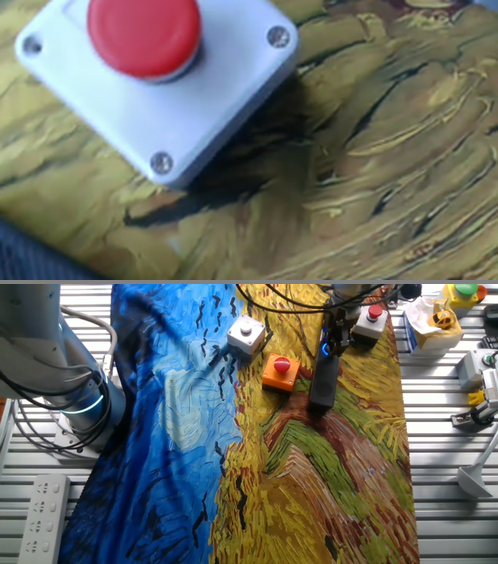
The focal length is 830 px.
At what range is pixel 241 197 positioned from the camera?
0.341 metres

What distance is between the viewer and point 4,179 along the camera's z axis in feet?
1.137

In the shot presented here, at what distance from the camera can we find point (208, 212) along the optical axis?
34.1cm

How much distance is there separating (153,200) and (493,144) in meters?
0.142

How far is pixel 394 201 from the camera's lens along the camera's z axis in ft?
1.104

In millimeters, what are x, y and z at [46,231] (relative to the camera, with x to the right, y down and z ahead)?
(-82, 37, 343)

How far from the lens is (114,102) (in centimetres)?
27.9

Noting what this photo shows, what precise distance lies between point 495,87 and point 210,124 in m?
0.132

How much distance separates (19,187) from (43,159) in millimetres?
15

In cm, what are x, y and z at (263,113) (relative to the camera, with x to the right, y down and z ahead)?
(0.6, -1.1, 34.4)

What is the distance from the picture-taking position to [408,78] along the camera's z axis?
0.342m

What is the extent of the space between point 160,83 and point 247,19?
0.036m

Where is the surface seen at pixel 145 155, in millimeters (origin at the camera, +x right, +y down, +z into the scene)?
(-34, 5, 277)

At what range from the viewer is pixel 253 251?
0.338 meters

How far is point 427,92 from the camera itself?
1.119 feet

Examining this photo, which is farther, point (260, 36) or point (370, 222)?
point (370, 222)

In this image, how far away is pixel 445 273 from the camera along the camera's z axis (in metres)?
0.332

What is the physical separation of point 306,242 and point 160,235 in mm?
59

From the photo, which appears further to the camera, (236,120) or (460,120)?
(460,120)

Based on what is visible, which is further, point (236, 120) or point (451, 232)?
point (451, 232)

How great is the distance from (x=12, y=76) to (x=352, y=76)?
13.9cm
